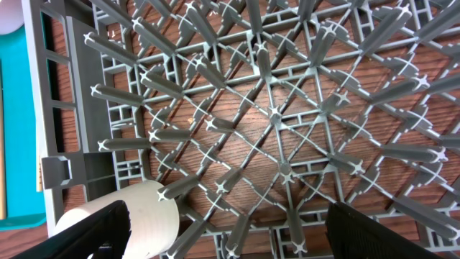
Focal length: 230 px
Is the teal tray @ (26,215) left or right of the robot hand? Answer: left
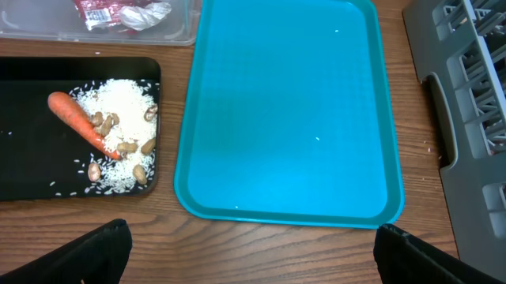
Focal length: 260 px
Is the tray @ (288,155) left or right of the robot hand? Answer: right
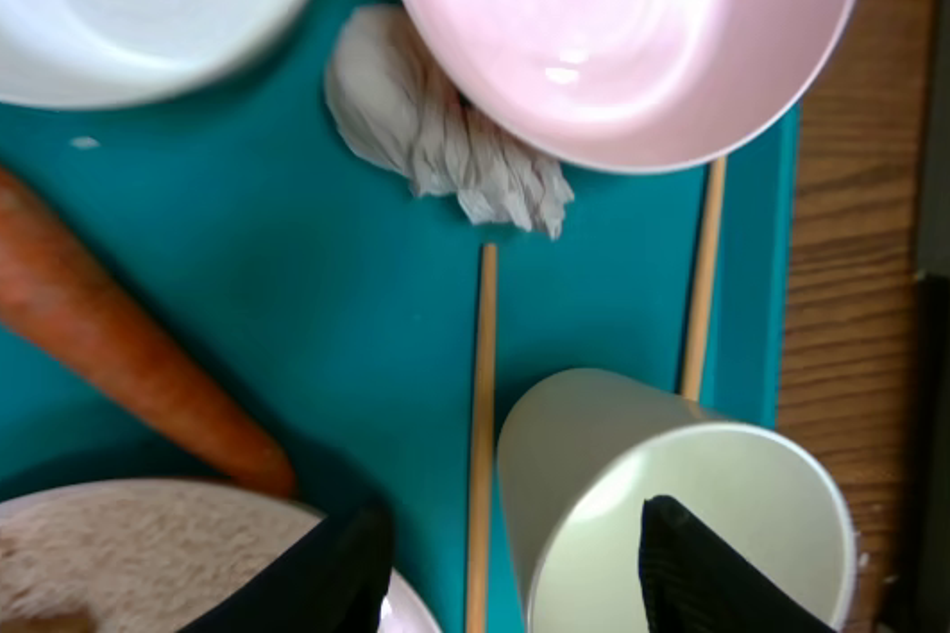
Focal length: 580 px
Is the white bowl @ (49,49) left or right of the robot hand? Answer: left
